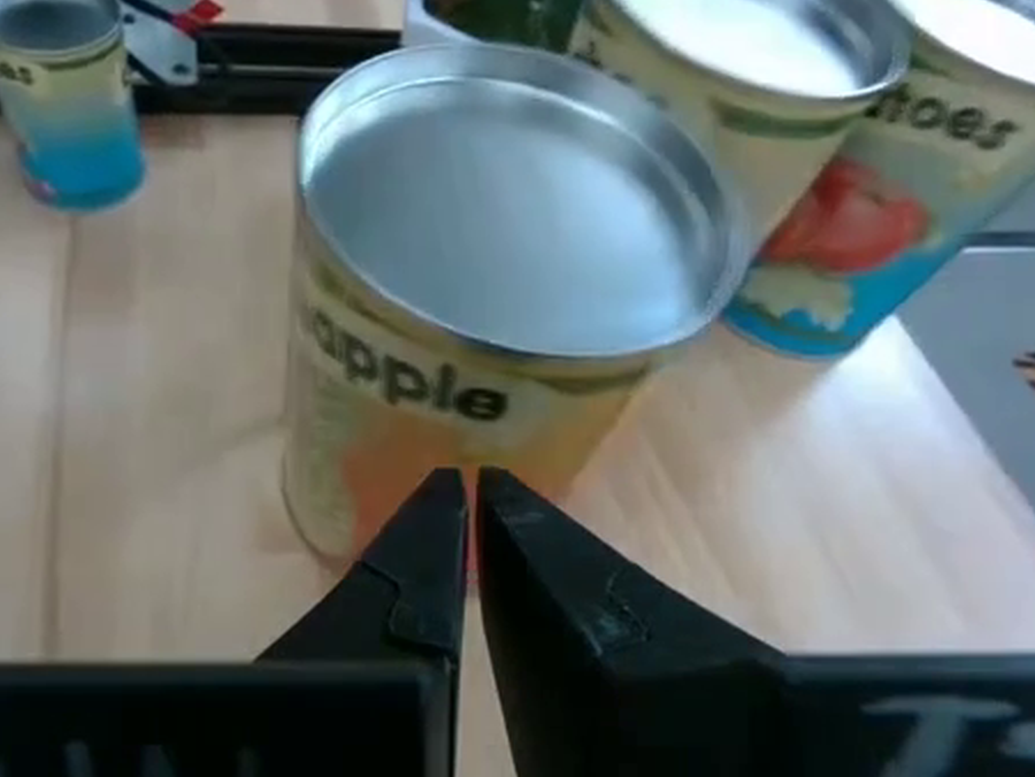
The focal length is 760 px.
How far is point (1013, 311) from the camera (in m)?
1.745
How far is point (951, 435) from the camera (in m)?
0.232
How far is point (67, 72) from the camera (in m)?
0.354
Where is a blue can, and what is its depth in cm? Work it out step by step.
Position in the image: (44, 17)
Edge pixels: (4, 110), (126, 69)
Apparent size = √((126 − 4)² + (110 − 69)²) = 129 px
Actual size ≈ 6.2 cm
Depth = focal length × actual size ÷ apparent size = 760 × 6.2 ÷ 129 = 36.5 cm
